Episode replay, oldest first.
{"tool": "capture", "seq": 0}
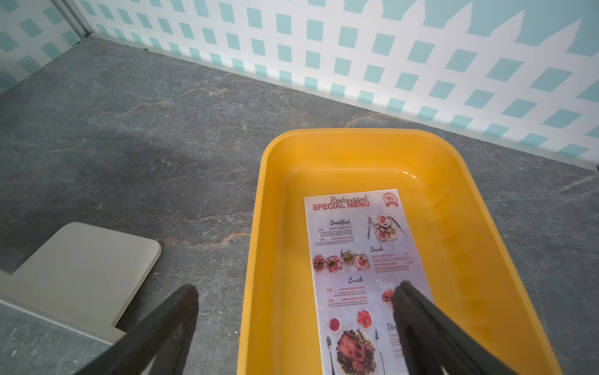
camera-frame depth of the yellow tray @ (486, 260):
0.22 m.
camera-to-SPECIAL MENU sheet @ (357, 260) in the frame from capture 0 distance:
0.27 m.
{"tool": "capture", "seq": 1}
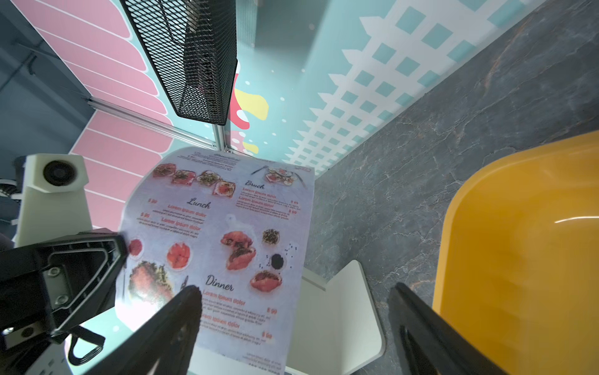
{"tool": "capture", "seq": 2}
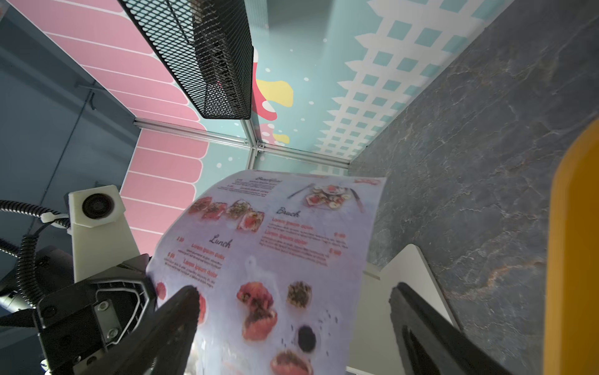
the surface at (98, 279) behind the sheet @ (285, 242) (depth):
0.05 m.
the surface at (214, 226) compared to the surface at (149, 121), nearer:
The surface at (214, 226).
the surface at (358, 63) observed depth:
0.44 m.
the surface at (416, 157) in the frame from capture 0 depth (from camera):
0.31 m.
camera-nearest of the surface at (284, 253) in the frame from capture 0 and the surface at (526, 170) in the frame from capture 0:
The surface at (284, 253) in the frame from capture 0.
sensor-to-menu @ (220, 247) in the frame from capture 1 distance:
0.14 m.
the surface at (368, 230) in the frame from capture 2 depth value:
0.11 m.
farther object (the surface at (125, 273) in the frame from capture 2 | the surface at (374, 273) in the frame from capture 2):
The surface at (374, 273) in the frame from capture 2.
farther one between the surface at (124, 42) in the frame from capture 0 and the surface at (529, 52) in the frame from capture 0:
The surface at (124, 42) in the frame from capture 0.
